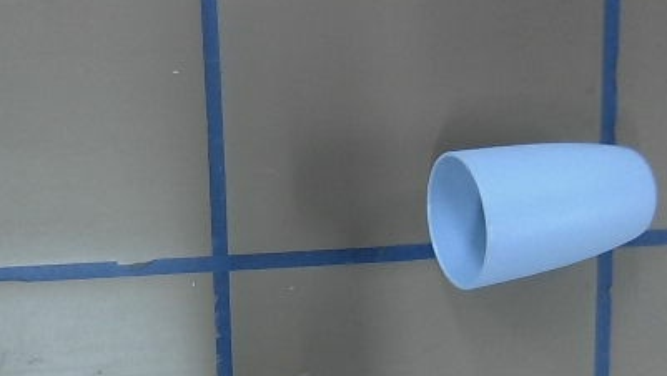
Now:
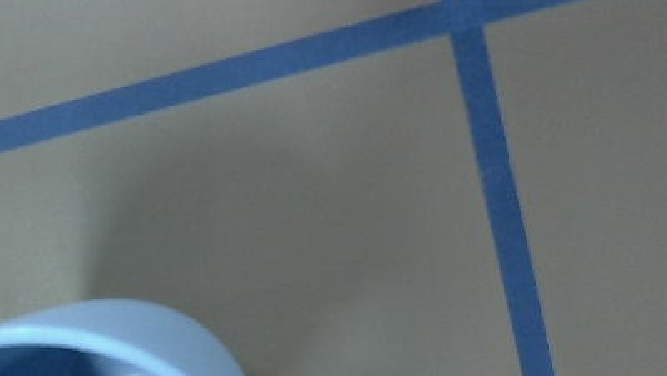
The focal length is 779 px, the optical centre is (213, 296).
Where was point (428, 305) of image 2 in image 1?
[159, 2]
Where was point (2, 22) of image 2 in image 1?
out of view
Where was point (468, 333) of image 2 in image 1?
[177, 21]
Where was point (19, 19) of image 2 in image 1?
out of view
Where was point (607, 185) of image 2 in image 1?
out of view
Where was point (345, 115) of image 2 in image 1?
out of view
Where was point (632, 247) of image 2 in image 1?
out of view
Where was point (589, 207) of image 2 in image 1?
out of view
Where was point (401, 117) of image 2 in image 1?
out of view
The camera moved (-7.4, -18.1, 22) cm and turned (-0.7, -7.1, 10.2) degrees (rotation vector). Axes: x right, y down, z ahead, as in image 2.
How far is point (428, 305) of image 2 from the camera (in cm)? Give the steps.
Match in image 1: (159, 2)
Lens distortion: small
Without the rotation = (159, 2) rotated by (0.7, 7.1, -10.2) degrees = (203, -2)
Shift in y = -2 - 305 = -307 px
Pixels from centre = -2 - 296 = -298 px
Depth = (focal length × move down - pixels from centre × move ahead) / shift = (779 × (-18.1) - (-298) × 22) / (-307) = (-14099.9 - (-6556)) / (-307) = -7543.9 / (-307) = 24.6 cm
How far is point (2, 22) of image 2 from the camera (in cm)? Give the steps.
Match in image 1: out of view, so can't triangulate
Depth by eye ≈ 24.1 cm
